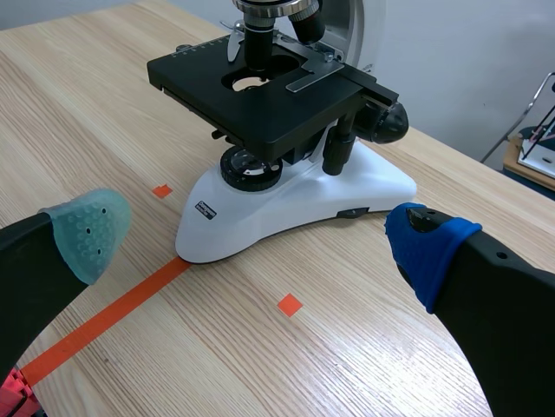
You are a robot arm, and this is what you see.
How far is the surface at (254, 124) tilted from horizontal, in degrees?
2

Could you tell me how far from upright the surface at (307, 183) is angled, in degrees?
57

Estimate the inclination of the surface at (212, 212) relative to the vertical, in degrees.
68

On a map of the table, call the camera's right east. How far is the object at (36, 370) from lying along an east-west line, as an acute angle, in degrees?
48

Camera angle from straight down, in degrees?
41

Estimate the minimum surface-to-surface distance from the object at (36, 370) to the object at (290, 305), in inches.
4.1

